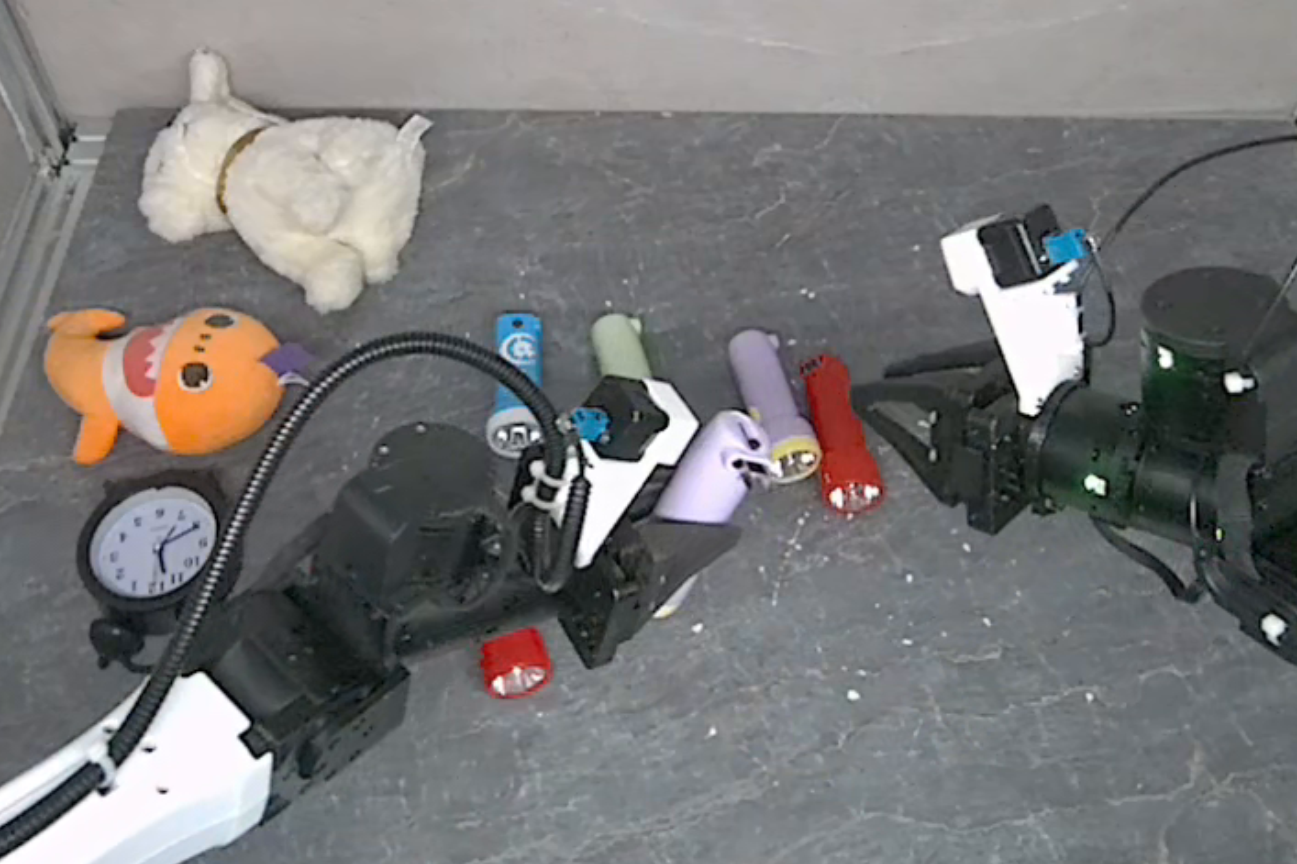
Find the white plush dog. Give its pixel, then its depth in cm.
(329, 206), 103.7 cm
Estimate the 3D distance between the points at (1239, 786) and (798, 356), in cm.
41.7
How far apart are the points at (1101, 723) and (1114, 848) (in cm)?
7.9
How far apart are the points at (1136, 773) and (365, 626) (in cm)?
55.4
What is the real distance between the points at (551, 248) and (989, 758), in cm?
52.1
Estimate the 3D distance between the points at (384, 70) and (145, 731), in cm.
77.3
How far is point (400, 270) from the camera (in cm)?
112.9
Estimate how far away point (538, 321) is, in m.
1.070
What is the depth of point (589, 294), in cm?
111.4
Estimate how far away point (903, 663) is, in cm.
91.7
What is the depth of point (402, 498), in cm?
56.5
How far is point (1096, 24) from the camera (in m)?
1.185
